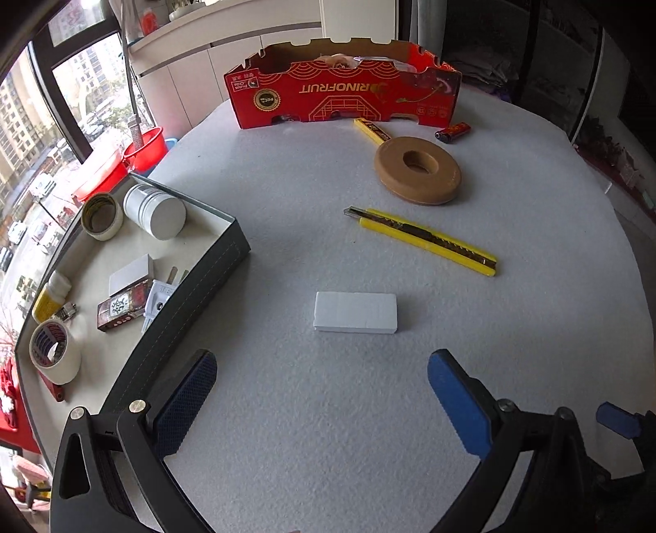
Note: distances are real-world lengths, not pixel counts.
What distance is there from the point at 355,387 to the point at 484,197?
211 mm

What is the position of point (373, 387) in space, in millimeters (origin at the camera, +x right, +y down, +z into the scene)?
(30, 63, 135)

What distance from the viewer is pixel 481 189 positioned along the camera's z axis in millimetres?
205

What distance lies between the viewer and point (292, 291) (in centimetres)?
16.8

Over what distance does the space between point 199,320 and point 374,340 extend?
121 millimetres

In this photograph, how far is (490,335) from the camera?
0.14 metres

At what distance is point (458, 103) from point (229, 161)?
0.39 meters

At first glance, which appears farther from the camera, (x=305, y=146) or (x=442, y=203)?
(x=305, y=146)

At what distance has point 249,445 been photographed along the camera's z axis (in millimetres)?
122

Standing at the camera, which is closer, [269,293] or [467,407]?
[467,407]

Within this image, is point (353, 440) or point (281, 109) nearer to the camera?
point (353, 440)

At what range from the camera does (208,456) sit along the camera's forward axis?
0.385ft

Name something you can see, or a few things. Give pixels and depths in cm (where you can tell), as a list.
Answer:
- white rectangular block [356,313]: 14.7 cm
- red cardboard box [345,96]: 24.6 cm
- small red battery [453,132]: 24.5 cm
- yellow utility knife [422,240]: 17.0 cm
- brown tape ring [417,170]
- grey tray [197,283]: 14.8 cm

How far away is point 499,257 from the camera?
16.8cm

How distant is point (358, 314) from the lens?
0.15 metres

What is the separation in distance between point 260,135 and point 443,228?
0.804 feet

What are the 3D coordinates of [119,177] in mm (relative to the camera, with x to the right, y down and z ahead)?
(-1004, -510, 871)

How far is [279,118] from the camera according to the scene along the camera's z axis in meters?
0.29
